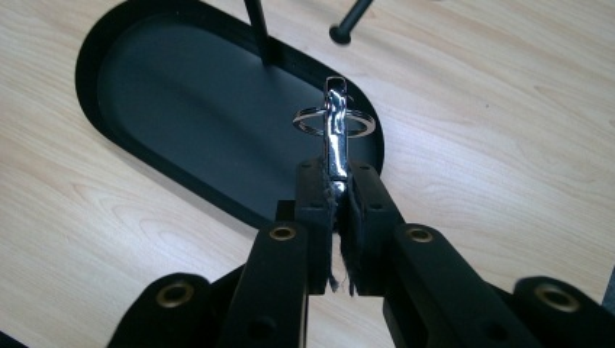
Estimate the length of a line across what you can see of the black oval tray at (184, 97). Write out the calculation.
Physical size: about 16.2 cm
Edges: (160, 170), (244, 23)
Apparent size = sqrt((244 - 160)^2 + (170 - 23)^2) = 169 px
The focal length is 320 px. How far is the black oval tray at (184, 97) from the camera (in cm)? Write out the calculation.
Depth = focal length * physical size / apparent size = 320 * 16.2 / 169 = 30.7 cm
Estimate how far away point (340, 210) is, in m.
0.092
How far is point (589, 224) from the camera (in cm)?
28.5
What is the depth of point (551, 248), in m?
0.282
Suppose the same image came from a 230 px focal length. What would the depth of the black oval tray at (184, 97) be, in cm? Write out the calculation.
Depth = focal length * physical size / apparent size = 230 * 16.2 / 169 = 22.0 cm
